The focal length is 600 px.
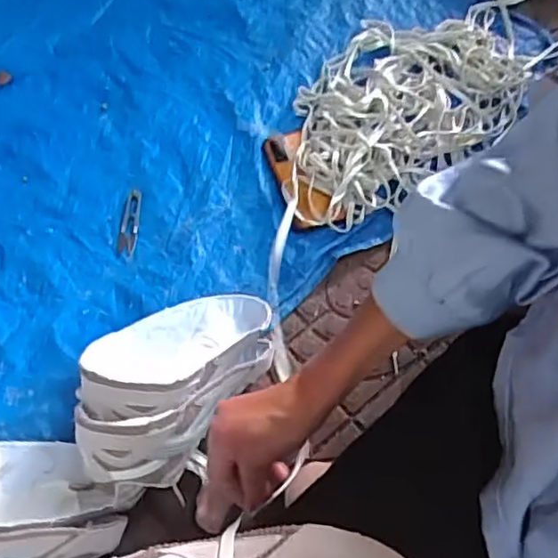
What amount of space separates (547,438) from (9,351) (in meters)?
0.646

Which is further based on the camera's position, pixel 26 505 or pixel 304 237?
pixel 304 237

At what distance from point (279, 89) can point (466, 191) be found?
2.069 ft

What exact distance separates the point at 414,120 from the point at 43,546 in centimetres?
73.6

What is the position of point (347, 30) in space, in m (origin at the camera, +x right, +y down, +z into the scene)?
(0.114, -0.409, 1.024)

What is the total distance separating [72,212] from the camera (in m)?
0.858

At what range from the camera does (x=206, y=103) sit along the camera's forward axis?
95.5 cm

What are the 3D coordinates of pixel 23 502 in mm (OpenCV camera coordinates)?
(-286, 252, 662)

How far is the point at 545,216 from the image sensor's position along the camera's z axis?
0.354 meters

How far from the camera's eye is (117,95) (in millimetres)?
952

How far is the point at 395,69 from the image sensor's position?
3.158 feet

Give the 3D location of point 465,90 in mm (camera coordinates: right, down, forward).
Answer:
(288, -289, 952)

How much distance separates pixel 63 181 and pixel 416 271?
656 millimetres

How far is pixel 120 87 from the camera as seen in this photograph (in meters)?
0.958

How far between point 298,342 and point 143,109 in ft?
1.475

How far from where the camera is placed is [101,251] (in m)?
0.828

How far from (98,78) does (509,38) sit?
2.200 feet

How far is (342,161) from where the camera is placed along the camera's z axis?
34.44 inches

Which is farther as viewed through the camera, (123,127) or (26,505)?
(123,127)

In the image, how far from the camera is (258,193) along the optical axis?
881 mm
